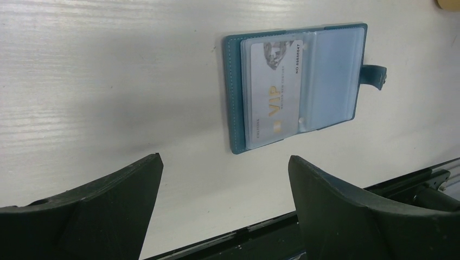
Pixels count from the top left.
Comparing the whitish credit card located at (275, 56) and the card holder located at (296, 71), the physically smaller object is the whitish credit card.
Measured along the camera's axes, the move that sends the whitish credit card located at (275, 56) to where the card holder located at (296, 71) is comes to 22 mm to the right, 8 mm down and 16 mm forward.
